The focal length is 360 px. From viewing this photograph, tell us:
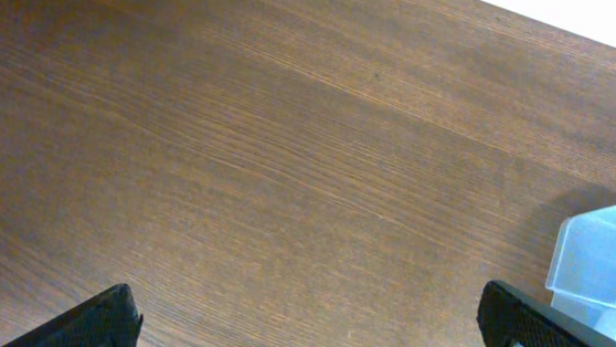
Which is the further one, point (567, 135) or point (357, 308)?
point (567, 135)

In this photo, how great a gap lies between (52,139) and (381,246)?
30.6 centimetres

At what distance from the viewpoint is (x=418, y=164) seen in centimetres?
32.0

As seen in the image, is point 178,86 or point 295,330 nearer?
point 295,330

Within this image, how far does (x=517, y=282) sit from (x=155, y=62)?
0.379 metres

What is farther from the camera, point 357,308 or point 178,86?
point 178,86

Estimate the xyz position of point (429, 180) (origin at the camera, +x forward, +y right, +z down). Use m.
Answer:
(0.318, 0.109, 0.006)

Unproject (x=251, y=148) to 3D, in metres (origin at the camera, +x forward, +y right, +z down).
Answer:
(0.322, -0.050, -0.022)

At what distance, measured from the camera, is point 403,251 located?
0.999 feet

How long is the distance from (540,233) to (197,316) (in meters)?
0.302

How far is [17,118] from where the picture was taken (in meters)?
0.325

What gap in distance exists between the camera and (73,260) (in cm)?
30.0

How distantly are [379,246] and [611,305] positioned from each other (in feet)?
0.588

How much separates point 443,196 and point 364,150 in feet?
0.262

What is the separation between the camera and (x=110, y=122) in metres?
0.325

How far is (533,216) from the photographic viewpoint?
31.2cm

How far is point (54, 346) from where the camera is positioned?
0.217 ft

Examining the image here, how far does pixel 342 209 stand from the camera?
0.311 meters

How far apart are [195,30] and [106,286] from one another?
24.3 centimetres

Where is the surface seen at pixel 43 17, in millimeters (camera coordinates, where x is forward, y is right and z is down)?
(347, -254, -150)

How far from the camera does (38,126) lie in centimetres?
32.3
